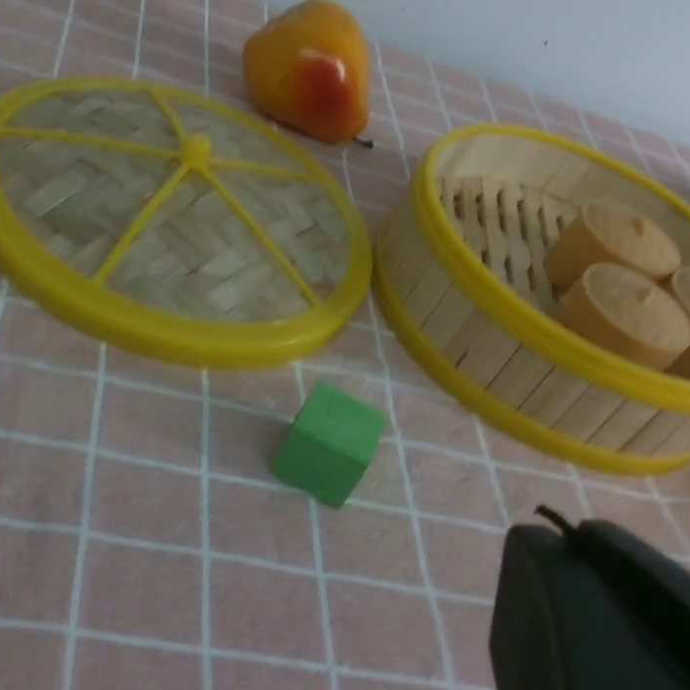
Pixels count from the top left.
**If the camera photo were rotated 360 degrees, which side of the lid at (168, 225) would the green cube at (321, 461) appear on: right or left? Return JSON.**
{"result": "right"}

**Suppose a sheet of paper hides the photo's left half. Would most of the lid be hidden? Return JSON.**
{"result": "yes"}

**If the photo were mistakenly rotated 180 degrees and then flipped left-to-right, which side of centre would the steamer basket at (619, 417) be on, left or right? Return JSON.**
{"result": "right"}

